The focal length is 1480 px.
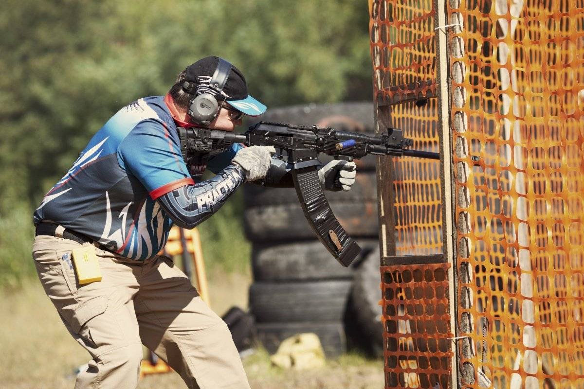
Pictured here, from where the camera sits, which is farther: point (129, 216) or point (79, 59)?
point (79, 59)

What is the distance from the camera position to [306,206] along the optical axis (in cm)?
909

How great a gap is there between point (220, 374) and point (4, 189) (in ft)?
127

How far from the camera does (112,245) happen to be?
772cm

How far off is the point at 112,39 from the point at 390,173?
45.3 metres

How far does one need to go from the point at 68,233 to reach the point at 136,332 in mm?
651

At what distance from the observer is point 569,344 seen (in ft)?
29.3

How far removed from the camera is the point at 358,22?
38969 millimetres

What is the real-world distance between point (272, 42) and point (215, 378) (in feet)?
97.1

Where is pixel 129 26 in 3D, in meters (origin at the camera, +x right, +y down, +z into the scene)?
(-6.03, -6.23, 54.84)

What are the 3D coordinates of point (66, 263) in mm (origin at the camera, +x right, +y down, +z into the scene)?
(-1153, 354, 7547)

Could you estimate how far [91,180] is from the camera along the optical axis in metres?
7.64

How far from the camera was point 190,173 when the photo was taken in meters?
8.64

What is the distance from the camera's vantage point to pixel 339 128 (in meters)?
16.8

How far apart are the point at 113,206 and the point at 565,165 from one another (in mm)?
2746

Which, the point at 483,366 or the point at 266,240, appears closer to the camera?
the point at 483,366

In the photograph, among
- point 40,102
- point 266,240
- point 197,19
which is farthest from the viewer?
point 40,102

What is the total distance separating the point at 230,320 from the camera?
15.9m

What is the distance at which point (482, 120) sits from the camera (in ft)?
27.9

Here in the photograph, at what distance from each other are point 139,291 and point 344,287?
7.90m

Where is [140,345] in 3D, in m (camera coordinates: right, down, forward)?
(-0.76, 0.76, 7.39)

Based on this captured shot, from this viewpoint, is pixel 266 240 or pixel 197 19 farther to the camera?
pixel 197 19

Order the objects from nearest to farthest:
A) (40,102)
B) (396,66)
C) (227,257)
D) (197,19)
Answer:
1. (396,66)
2. (227,257)
3. (197,19)
4. (40,102)
